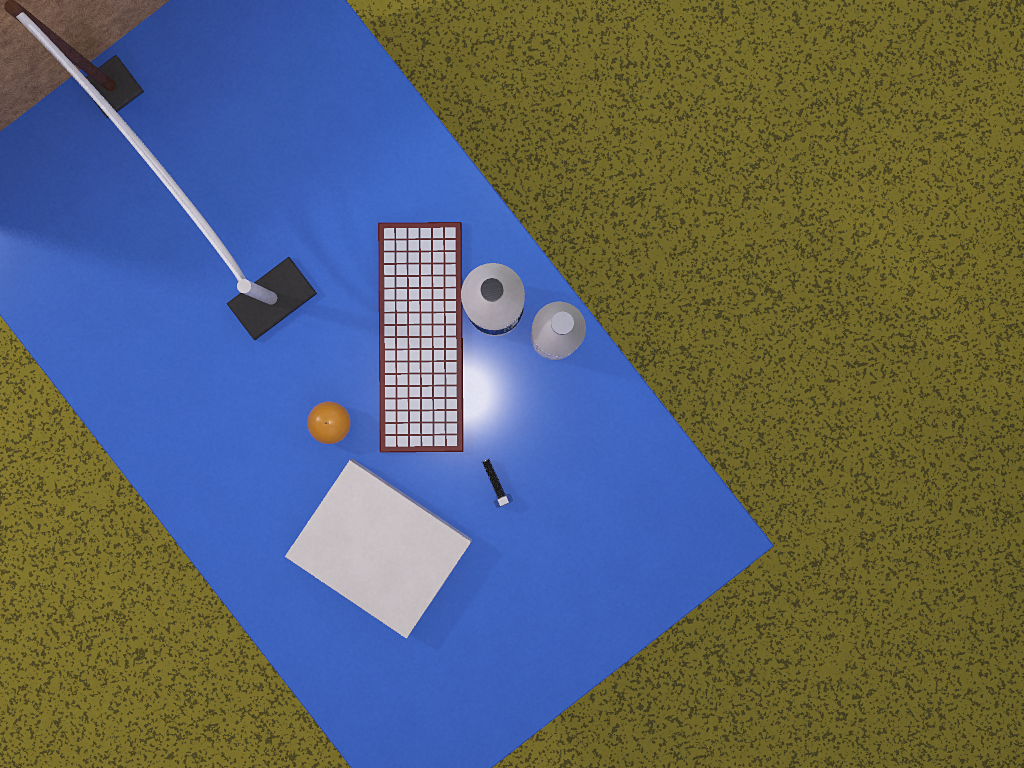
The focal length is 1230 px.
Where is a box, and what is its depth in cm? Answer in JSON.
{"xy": [378, 548], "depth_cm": 188.6}
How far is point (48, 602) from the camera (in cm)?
256.5
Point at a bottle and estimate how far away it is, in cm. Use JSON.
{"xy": [493, 299], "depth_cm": 162.1}
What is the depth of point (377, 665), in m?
1.92
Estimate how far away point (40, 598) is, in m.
2.56
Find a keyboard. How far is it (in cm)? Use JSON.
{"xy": [420, 337], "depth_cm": 191.8}
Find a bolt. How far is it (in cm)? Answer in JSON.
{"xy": [496, 485], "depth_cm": 191.1}
